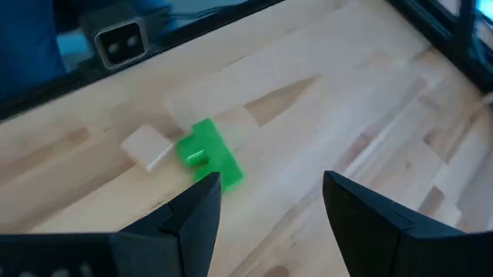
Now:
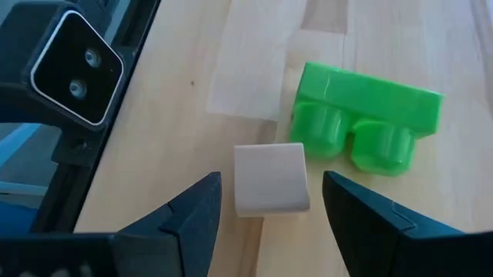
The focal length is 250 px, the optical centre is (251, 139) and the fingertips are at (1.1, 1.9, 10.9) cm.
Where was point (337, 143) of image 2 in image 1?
[189, 161]
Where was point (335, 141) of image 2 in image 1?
[188, 160]
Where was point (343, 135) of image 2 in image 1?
[197, 160]
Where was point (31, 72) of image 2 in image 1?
[99, 33]
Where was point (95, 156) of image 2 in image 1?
[95, 78]
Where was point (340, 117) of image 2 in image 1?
[201, 152]
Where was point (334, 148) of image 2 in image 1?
[187, 162]
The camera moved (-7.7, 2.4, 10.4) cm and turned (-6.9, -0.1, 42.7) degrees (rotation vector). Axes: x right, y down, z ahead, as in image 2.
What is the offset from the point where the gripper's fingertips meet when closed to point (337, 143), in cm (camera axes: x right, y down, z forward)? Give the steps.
In image 1: (189, 161)
Lens distortion: small
Without the rotation = (189, 161) rotated by (6.9, 0.1, -42.7) degrees = (211, 169)
Disparity in x = 211 - 337 = -126 px
Pixels from centre = 211 - 251 = -40 px
Depth = (focal length * move right - pixels from centre * move ahead) / disparity = (250 * (-7.7) - (-40) * 10.4) / (-126) = (-1925 - (-416)) / (-126) = -1509 / (-126) = 12.0 cm
Right of the camera = (x - centre x) * depth / focal length = (337 - 251) * 12.0 / 250 = 4.1 cm
Down from the camera = (y - centre y) * depth / focal length = (143 - 139) * 12.0 / 250 = 0.2 cm
From the fingertips = (right, down, depth) - fingertips = (4.1, 0.2, 12.0) - (1.1, 1.9, 10.9) = (3.0, -1.7, 1.1) cm
If I closed now, would that point be between the fingertips? no
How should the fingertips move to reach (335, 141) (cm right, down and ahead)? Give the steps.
In image 1: (188, 160)
Lens distortion: small
Without the rotation = (188, 160) rotated by (6.9, 0.1, -42.7) degrees = (209, 169)
Disparity in x = 209 - 335 = -126 px
Pixels from centre = 209 - 251 = -42 px
Depth = (focal length * move right - pixels from centre * move ahead) / disparity = (250 * (-7.7) - (-42) * 10.4) / (-126) = (-1925 - (-436.8)) / (-126) = -1488.2 / (-126) = 11.8 cm
Right of the camera = (x - centre x) * depth / focal length = (335 - 251) * 11.8 / 250 = 4.0 cm
Down from the camera = (y - centre y) * depth / focal length = (141 - 139) * 11.8 / 250 = 0.1 cm
From the fingertips = (right, down, depth) - fingertips = (4.0, 0.1, 11.8) - (1.1, 1.9, 10.9) = (2.9, -1.8, 0.9) cm
If I closed now, would that point be between the fingertips? maybe
